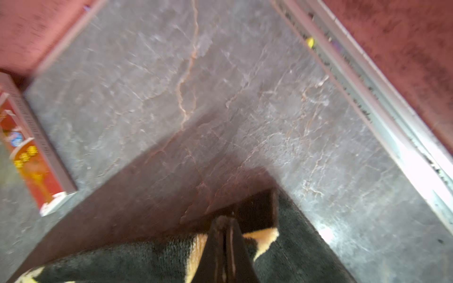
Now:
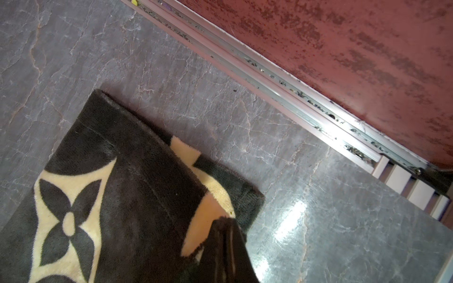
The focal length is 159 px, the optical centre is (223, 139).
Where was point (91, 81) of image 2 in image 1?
[244, 151]
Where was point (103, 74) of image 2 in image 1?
[263, 148]
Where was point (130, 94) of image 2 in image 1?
[290, 187]
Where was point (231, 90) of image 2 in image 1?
[435, 239]
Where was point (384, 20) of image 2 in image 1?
out of view
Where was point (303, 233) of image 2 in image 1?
out of view
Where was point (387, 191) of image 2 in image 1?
out of view
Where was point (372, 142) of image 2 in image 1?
out of view
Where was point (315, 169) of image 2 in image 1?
out of view
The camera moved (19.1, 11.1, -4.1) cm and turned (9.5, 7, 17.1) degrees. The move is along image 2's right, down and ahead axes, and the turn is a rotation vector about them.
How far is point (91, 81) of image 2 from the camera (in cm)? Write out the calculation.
Same point in image 1: (244, 151)
Lens distortion: small
With the camera's turn undone = (244, 151) rotated by (-9.5, -7, -17.1) degrees = (232, 173)
Shift in x = 232 - 91 = 141 px
Pixels from centre = 232 - 223 = 9 px
Depth = (focal length · move right - pixels from centre · move ahead) / shift = (159 · 19.1 - 9 · (-4.1)) / 141 = (3036.9 - (-36.9)) / 141 = 3073.8 / 141 = 21.8 cm
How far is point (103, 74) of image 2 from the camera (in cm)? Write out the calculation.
Same point in image 1: (263, 148)
Lens distortion: small
With the camera's turn undone = (263, 148) rotated by (-9.5, -7, -17.1) degrees = (248, 165)
Shift in x = 248 - 103 = 145 px
Pixels from centre = 248 - 223 = 25 px
Depth = (focal length · move right - pixels from centre · move ahead) / shift = (159 · 19.1 - 25 · (-4.1)) / 145 = (3036.9 - (-102.5)) / 145 = 3139.4 / 145 = 21.7 cm
